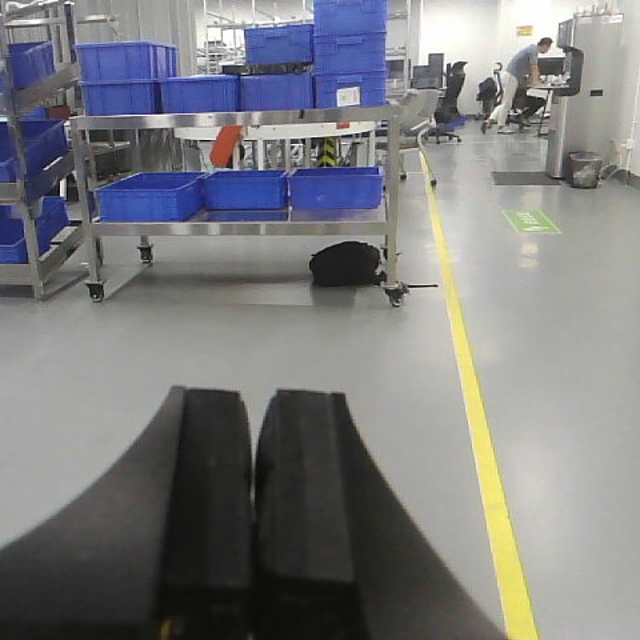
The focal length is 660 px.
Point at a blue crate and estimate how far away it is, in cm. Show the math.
Position in the image: (143, 196)
Opposite edges: (99, 196), (203, 196)
Apparent size = 203 - 99 = 104 px
Real size: about 49.0 cm
Depth = focal length * real size / apparent size = 660 * 49.0 / 104 = 311.0 cm
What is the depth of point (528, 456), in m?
1.735
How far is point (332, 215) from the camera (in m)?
2.946
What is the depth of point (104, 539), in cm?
7.1
